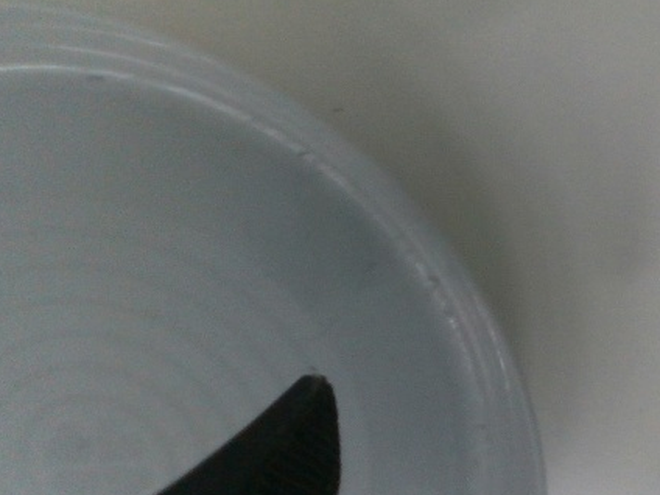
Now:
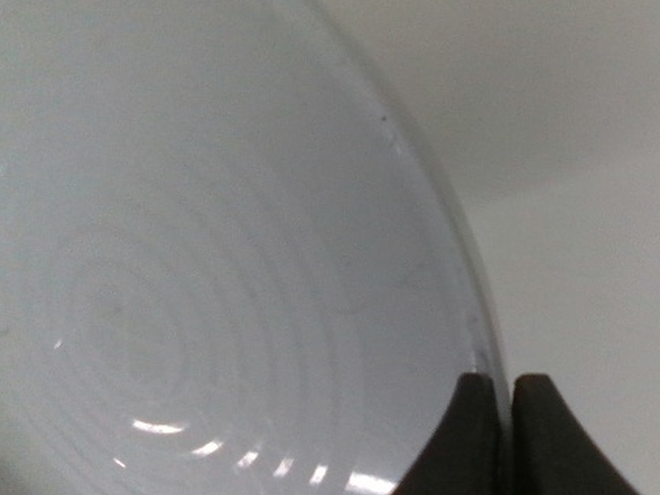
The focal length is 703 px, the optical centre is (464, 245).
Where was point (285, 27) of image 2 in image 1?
out of view
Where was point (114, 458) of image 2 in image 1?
out of view
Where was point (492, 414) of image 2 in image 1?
on the gripper
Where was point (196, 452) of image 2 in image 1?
out of view
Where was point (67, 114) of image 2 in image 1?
out of view
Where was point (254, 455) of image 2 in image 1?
out of view
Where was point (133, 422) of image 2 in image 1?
out of view
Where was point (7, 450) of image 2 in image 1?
out of view
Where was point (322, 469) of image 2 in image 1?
out of view
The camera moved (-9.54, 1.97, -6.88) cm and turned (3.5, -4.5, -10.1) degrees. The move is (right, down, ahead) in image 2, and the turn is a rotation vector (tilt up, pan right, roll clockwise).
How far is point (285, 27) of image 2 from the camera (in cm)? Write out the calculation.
In image 1: out of view, so can't triangulate
Depth ≈ 22.8 cm
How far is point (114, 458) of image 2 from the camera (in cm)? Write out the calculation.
In image 1: out of view, so can't triangulate
Depth ≈ 15.5 cm
